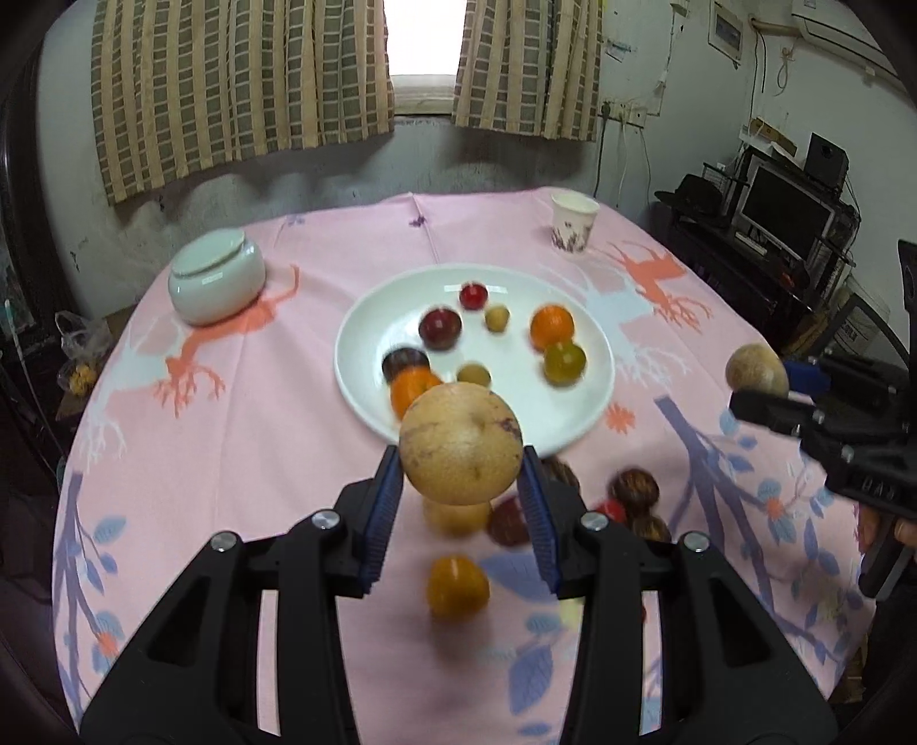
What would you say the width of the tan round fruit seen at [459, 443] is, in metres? 0.038 m
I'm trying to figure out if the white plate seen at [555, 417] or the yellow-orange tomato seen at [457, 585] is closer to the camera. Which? The yellow-orange tomato
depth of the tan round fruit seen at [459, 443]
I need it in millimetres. 99 mm
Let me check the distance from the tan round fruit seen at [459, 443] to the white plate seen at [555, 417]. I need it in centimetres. 21.1 cm
